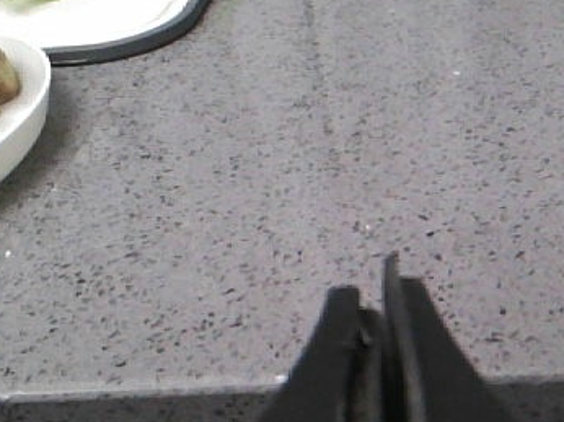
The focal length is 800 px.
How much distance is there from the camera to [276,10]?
416 mm

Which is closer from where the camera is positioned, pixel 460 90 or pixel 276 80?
pixel 460 90

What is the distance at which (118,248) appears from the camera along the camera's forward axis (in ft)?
0.864

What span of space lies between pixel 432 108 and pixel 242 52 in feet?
0.362

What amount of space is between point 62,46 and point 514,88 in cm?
21.4

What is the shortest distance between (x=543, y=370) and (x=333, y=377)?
0.122 metres

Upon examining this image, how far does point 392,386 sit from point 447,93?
0.234 metres

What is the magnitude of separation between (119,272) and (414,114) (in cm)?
12.5

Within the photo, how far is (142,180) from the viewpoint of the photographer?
0.969ft

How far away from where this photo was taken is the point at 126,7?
16.86 inches

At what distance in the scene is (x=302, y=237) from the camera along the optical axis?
0.253 m

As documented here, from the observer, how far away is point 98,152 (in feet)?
1.040

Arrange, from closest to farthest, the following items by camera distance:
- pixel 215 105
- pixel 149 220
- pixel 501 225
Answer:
1. pixel 501 225
2. pixel 149 220
3. pixel 215 105

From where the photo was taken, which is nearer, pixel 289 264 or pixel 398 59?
pixel 289 264

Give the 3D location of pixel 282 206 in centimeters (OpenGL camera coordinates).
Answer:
(0.0, 0.2, -26.8)

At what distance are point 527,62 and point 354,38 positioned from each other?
0.279 ft

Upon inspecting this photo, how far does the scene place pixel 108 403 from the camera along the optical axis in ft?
0.703

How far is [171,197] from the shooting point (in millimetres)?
282

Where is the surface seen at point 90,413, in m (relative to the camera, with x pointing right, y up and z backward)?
(-0.048, -0.050, -0.217)

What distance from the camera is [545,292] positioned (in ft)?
0.706

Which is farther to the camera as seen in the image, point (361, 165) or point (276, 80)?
point (276, 80)

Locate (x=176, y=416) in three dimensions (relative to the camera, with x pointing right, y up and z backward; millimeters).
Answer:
(-26, -51, -214)

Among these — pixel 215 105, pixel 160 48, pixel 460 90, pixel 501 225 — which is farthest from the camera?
pixel 160 48
